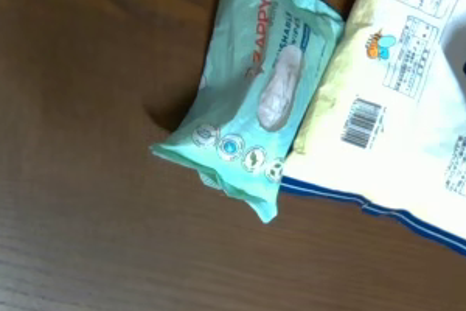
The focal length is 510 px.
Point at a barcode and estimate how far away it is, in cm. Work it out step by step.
Pixel: (365, 112)
Edges: (354, 145), (369, 102)
Size in the image = sqrt((369 - 354)^2 + (145 - 102)^2) = 46 px
True size ≈ 2.4 cm
Depth = focal length * true size / size in the image = 510 * 2.4 / 46 = 26.6 cm
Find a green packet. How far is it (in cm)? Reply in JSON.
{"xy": [275, 34], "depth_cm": 24.9}
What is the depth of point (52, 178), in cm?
26.7
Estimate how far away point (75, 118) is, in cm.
26.6
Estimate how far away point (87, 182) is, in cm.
27.2
